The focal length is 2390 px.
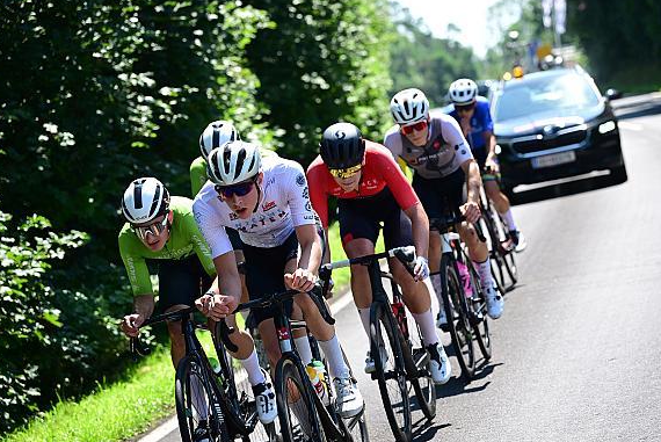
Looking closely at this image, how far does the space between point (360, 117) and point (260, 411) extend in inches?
1367

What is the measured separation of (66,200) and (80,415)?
4877mm

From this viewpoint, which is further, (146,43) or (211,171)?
(146,43)

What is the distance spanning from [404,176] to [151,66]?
14272 millimetres

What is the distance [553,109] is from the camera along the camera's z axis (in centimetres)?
3677

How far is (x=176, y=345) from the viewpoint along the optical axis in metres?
15.0

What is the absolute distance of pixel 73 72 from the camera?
24.2m

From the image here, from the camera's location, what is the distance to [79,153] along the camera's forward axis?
24.5m

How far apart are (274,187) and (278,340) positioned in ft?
3.59

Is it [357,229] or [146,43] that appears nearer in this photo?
[357,229]

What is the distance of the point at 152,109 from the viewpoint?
1067 inches

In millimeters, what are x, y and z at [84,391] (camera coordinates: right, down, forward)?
(-2313, 1600, 22494)

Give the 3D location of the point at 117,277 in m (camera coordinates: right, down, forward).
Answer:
(-2.19, 0.58, 24.62)

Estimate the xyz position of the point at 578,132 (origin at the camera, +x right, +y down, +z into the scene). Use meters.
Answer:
(3.65, -1.30, 35.28)

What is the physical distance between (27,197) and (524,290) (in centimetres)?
501

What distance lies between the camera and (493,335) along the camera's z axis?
19.7 m

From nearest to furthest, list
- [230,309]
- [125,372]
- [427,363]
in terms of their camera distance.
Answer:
[230,309] → [427,363] → [125,372]

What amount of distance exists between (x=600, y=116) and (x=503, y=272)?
1073 centimetres

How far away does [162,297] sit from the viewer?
15.3 m

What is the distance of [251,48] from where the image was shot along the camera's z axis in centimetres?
4178

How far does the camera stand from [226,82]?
103ft

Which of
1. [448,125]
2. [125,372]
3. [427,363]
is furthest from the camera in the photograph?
[125,372]
